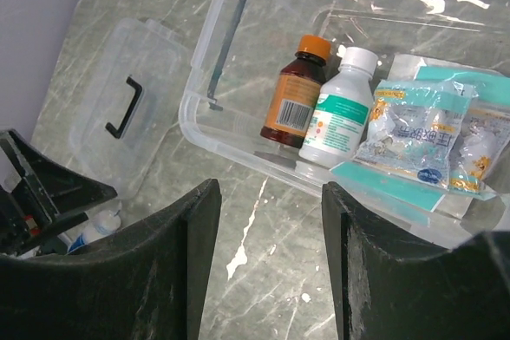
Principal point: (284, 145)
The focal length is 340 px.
Report the 3D vector pointing from the gripper's fingertips to the white bottle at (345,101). Axes: x forward, y left, z up. Units: cm.
Answer:
(11.6, -5.1, 5.2)
What is the camera-relative position of the packet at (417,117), in cm, with the axes x forward, y left, z up?
Answer:
(24.1, -9.5, 2.0)
